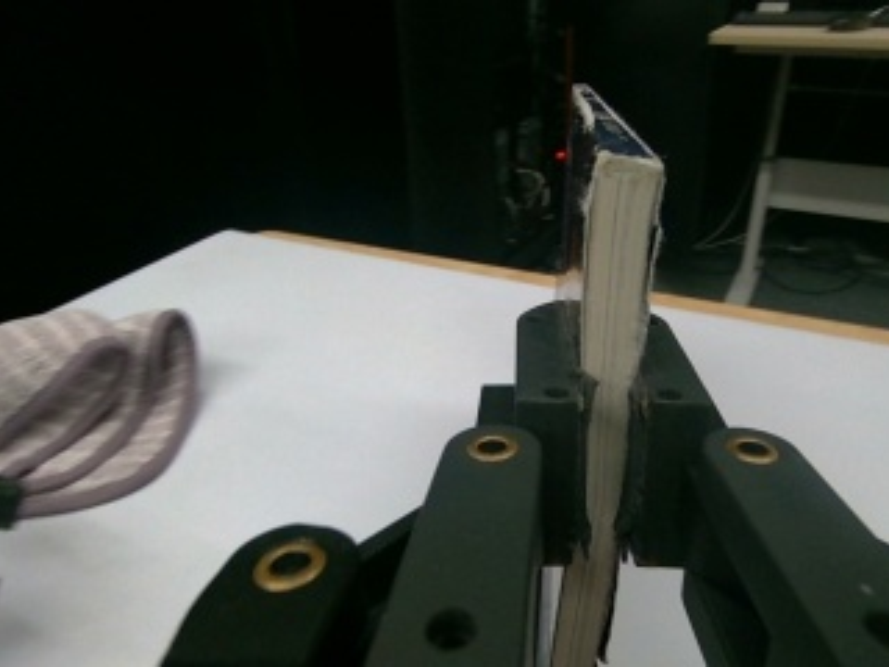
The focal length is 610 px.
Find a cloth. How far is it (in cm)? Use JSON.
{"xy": [73, 382], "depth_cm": 33.9}
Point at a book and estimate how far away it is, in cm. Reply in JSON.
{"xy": [615, 348], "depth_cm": 8.1}
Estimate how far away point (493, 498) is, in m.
0.063
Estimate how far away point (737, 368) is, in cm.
40.1
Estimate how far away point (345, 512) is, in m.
0.306
